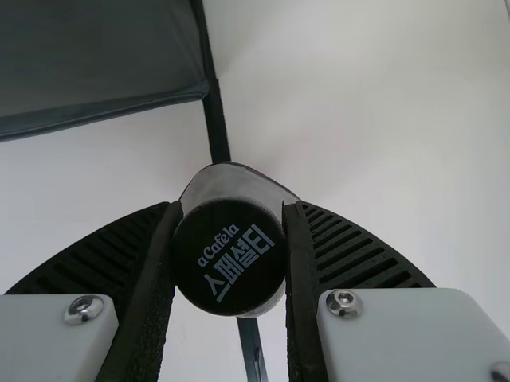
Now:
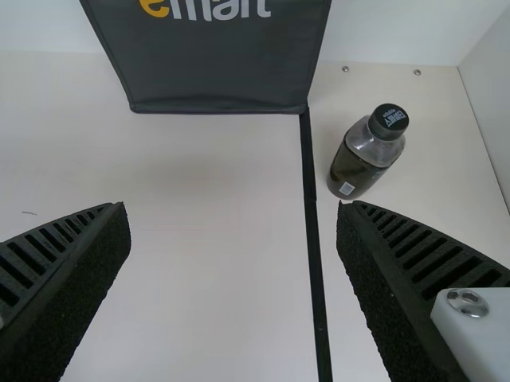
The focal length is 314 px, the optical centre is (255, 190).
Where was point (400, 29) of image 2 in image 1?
out of view
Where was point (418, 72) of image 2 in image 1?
out of view
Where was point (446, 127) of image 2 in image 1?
[460, 70]
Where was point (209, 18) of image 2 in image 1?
out of view
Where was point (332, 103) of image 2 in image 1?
[258, 61]
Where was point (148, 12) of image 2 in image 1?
out of view
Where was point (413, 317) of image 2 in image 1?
on the gripper
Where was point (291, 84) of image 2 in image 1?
[156, 66]
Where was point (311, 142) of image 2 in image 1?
[227, 149]
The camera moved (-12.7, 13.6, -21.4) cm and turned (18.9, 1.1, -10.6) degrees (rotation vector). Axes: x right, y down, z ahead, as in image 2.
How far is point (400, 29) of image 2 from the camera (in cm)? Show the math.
Match in image 1: out of view, so can't triangulate
Depth by eye ≈ 53.9 cm
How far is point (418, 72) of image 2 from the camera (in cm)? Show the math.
Match in image 1: out of view, so can't triangulate
Depth by eye ≈ 60.0 cm
